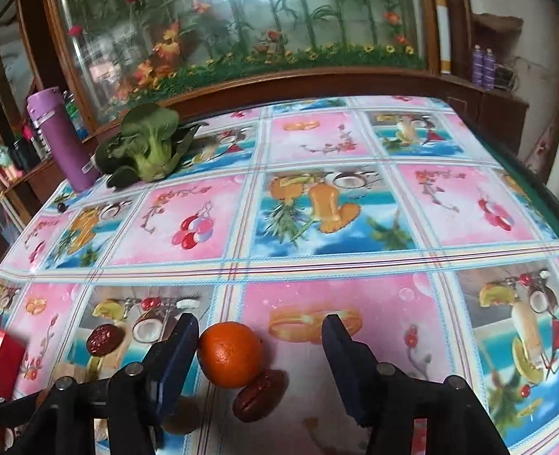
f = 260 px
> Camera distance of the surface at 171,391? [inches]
2.7
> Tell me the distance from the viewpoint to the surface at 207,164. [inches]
12.9
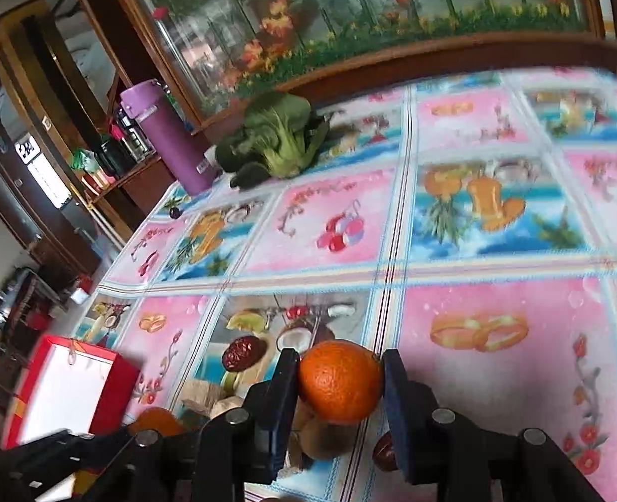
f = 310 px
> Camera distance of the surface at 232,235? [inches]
13.0
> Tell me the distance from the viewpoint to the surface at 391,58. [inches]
36.7
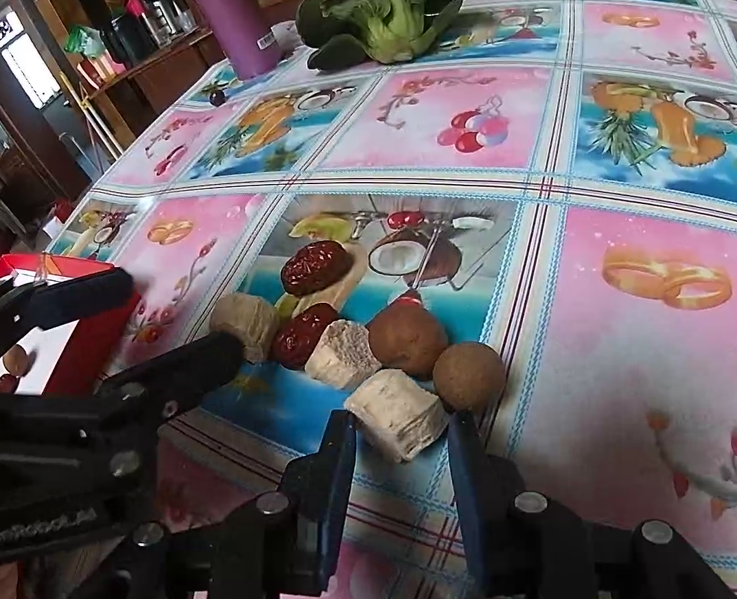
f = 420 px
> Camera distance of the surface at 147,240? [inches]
11.0
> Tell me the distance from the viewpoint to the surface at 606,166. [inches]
6.8
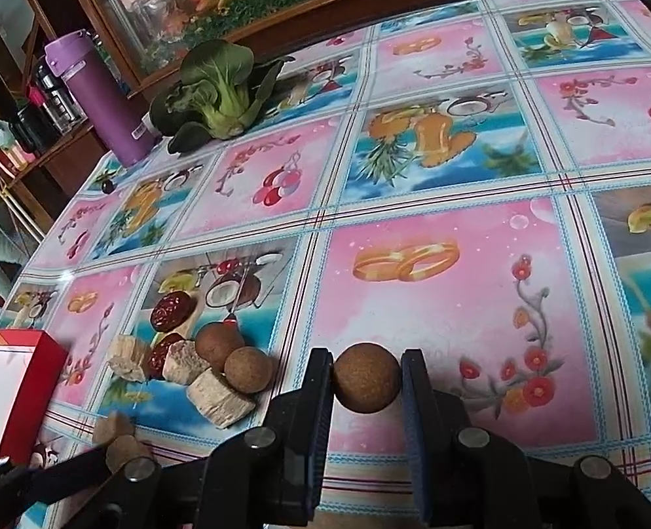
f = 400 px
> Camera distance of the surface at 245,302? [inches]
9.0
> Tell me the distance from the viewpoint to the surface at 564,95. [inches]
9.5
